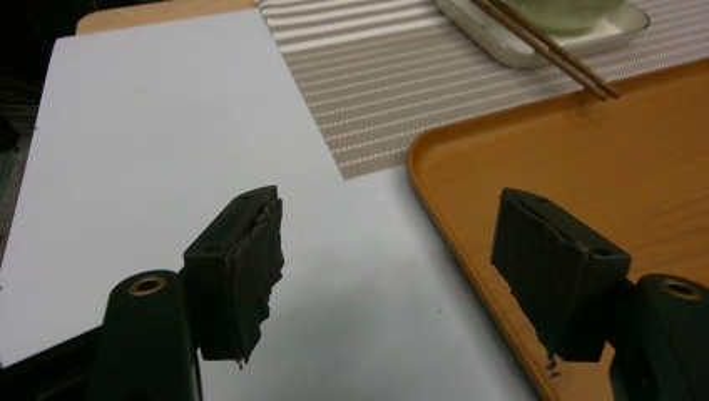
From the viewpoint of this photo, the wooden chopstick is 0.250 m away.
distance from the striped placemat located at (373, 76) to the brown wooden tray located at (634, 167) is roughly 0.186 m
